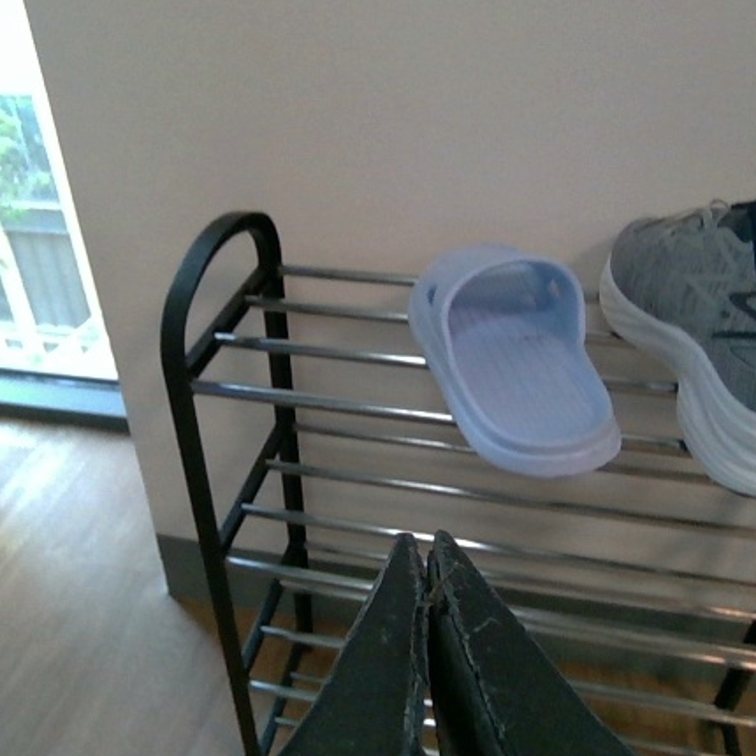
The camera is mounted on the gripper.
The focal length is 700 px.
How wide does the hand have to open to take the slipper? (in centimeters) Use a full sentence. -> The width across the slipper works out to 8.8 centimetres.
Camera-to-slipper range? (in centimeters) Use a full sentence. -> The slipper appears at a camera distance of 46.0 centimetres.
